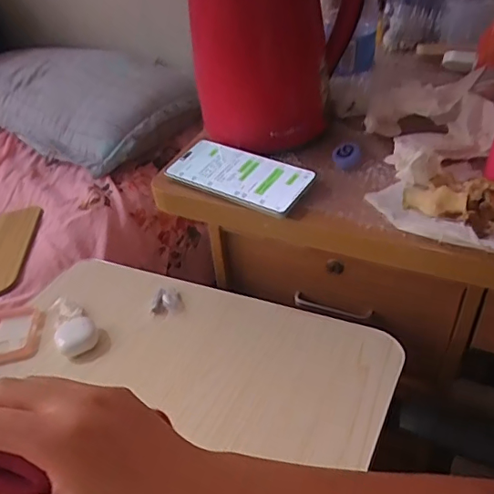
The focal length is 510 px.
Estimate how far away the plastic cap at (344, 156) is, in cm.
57.2
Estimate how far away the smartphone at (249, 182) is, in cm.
55.6
